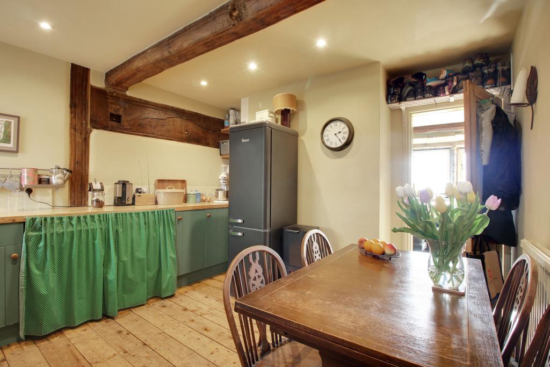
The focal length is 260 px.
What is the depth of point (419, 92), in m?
2.912
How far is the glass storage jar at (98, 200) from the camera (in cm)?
281.6
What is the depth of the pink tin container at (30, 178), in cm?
252.5
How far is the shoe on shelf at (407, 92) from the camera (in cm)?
296.5
